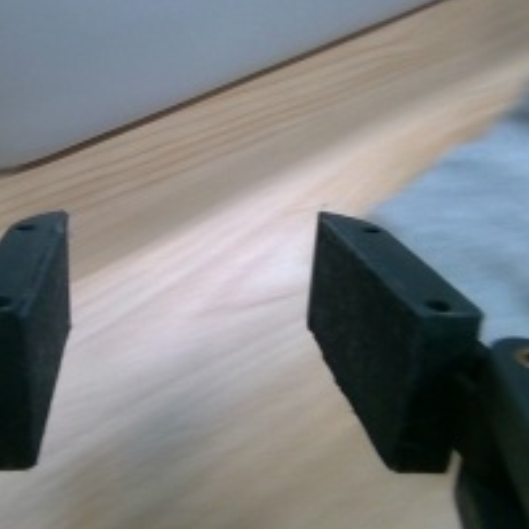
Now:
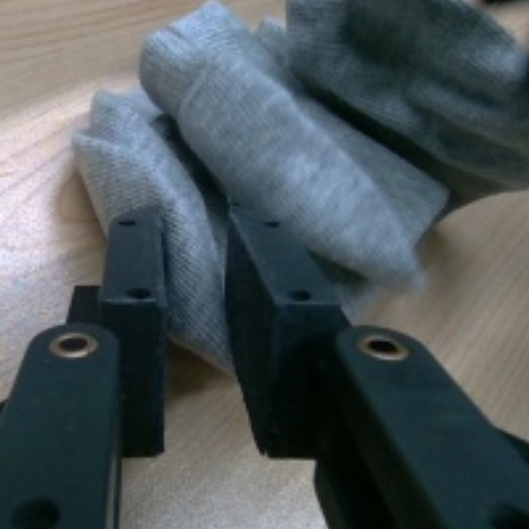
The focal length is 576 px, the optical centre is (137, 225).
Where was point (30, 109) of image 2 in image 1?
[313, 160]
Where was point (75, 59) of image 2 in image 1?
[339, 118]
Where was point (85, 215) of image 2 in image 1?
hidden
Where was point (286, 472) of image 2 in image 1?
out of view
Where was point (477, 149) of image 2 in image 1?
out of view
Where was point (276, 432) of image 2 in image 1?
on the gripper
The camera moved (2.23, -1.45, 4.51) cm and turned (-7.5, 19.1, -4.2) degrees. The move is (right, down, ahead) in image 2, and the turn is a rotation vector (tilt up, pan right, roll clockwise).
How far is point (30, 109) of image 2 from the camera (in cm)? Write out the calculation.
Same point in image 1: (313, 160)
Lens distortion: small
With the camera's turn undone = (313, 160) rotated by (7.5, -19.1, 4.2) degrees = (124, 92)
Disparity in x = 124 - 30 = 94 px
Pixels from centre = 124 - 137 = -13 px
Depth = (focal length * move right - pixels from centre * move ahead) / disparity = (576 * 2.23 - (-13) * 4.51) / 94 = (1284.48 - (-58.63)) / 94 = 1343.11 / 94 = 14.3 cm
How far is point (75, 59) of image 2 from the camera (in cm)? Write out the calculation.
Same point in image 1: (339, 118)
Lens distortion: small
With the camera's turn undone = (339, 118) rotated by (7.5, -19.1, 4.2) degrees = (152, 54)
Disparity in x = 152 - 75 = 77 px
Pixels from centre = 152 - 137 = 15 px
Depth = (focal length * move right - pixels from centre * move ahead) / disparity = (576 * 2.23 - 15 * 4.51) / 77 = (1284.48 - 67.65) / 77 = 1216.83 / 77 = 15.8 cm
